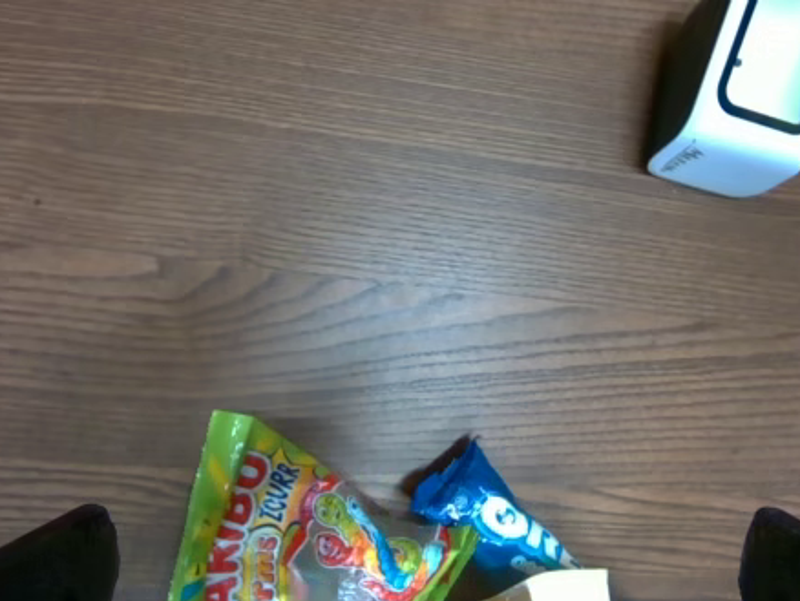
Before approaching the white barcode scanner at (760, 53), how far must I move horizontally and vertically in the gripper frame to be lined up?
right 20.1cm; up 6.7cm

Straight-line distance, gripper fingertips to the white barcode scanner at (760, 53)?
38.0cm

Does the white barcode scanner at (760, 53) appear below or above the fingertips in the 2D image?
above

